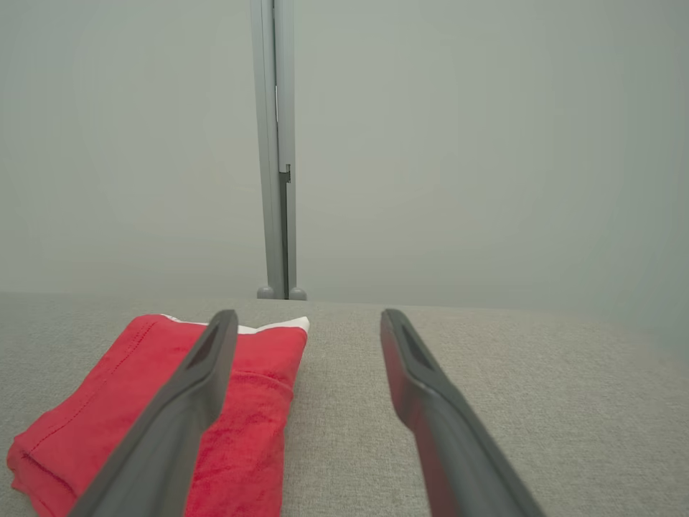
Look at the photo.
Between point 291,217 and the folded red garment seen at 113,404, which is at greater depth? point 291,217
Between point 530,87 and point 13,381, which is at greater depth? point 530,87
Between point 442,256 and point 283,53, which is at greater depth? point 442,256
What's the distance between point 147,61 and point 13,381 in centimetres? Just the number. 59.4
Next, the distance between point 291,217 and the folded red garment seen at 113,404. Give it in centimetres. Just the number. 56.0
